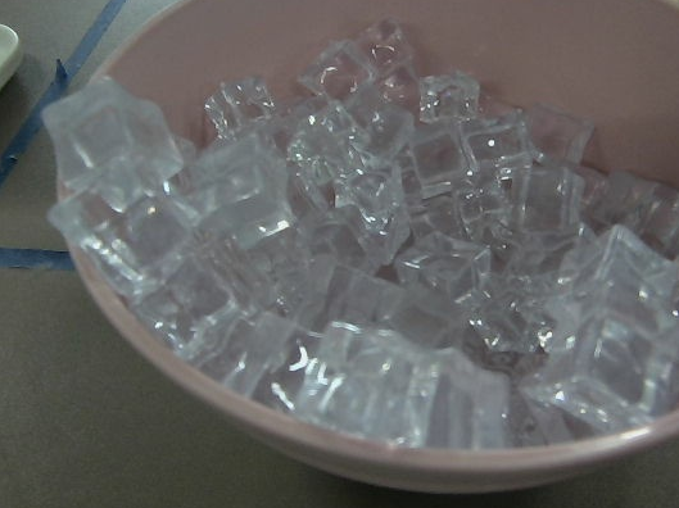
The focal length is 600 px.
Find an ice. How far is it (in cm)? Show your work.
Position in the image: (449, 95)
Edge pixels: (421, 98), (478, 94)
Size in pixels = √((478 - 421)² + (98 - 94)²) = 57 px
Physical size ≈ 2.3 cm
Distance = focal length × physical size / size in pixels = 600 × 2.3 / 57 = 24.2 cm
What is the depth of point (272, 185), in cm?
17.0
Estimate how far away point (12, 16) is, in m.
0.378
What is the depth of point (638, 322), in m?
0.143
